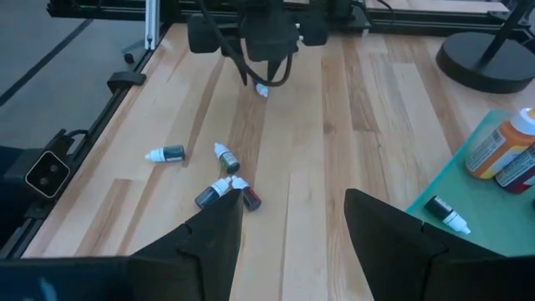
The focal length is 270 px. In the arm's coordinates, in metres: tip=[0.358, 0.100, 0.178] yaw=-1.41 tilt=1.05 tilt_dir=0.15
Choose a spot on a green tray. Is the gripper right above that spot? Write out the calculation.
Green tray: pixel (496, 211)
Going straight down, the gripper lands at: (274, 300)
Offset right in the picture ≈ 0.261 m
Offset up in the picture ≈ 0.093 m
Picture right, in the arm's axes = (cos(yaw), sin(yaw)) = (cos(-1.41), sin(-1.41)) = (0.160, -0.987)
Picture up, in the arm's axes = (-sin(yaw), cos(yaw)) = (0.987, 0.160)
Move = offset right · picture right + offset up · picture up = 0.261 · (0.160, -0.987) + 0.093 · (0.987, 0.160) = (0.134, -0.243) m
New position = tip + move = (0.358, 0.100) + (0.134, -0.243) = (0.492, -0.143) m
Distance to move = √(0.134² + (-0.243)²) = 0.277 m
Lined up (within 0.02 m)? 0.277 ≥ 0.02, so no
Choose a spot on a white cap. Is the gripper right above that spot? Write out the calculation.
White cap: pixel (522, 121)
Going straight down, the gripper lands at: (274, 300)
Offset right in the picture ≈ 0.254 m
Offset up in the picture ≈ 0.148 m
Picture right, in the arm's axes = (cos(yaw), sin(yaw)) = (cos(-1.41), sin(-1.41)) = (0.160, -0.987)
Picture up, in the arm's axes = (-sin(yaw), cos(yaw)) = (0.987, 0.160)
Move = offset right · picture right + offset up · picture up = 0.254 · (0.160, -0.987) + 0.148 · (0.987, 0.160) = (0.187, -0.227) m
New position = tip + move = (0.358, 0.100) + (0.187, -0.227) = (0.545, -0.127) m
Distance to move = √(0.187² + (-0.227)²) = 0.294 m
Lined up (within 0.02 m)? 0.294 ≥ 0.02, so no
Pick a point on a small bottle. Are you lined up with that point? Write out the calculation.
Small bottle: pixel (512, 138)
Going straight down, the gripper lands at: (274, 300)
Offset right in the picture ≈ 0.253 m
Offset up in the picture ≈ 0.142 m
Picture right, in the arm's axes = (cos(yaw), sin(yaw)) = (cos(-1.41), sin(-1.41)) = (0.160, -0.987)
Picture up, in the arm's axes = (-sin(yaw), cos(yaw)) = (0.987, 0.160)
Move = offset right · picture right + offset up · picture up = 0.253 · (0.160, -0.987) + 0.142 · (0.987, 0.160) = (0.181, -0.227) m
New position = tip + move = (0.358, 0.100) + (0.181, -0.227) = (0.539, -0.127) m
Distance to move = √(0.181² + (-0.227)²) = 0.290 m
Lined up (within 0.02 m)? 0.290 ≥ 0.02, so no
